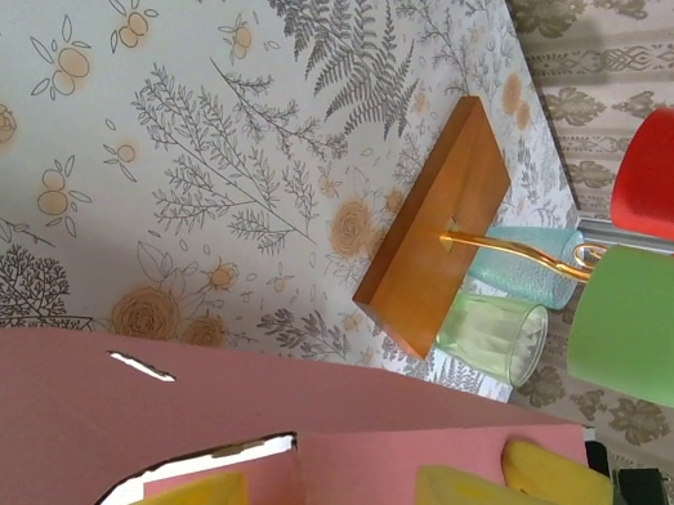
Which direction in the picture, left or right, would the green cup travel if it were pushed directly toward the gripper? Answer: Left.
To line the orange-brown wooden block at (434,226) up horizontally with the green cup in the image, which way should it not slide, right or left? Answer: Left.
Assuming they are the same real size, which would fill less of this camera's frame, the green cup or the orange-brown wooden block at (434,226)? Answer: The orange-brown wooden block.
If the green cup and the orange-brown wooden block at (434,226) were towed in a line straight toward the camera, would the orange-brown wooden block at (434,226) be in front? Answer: No.
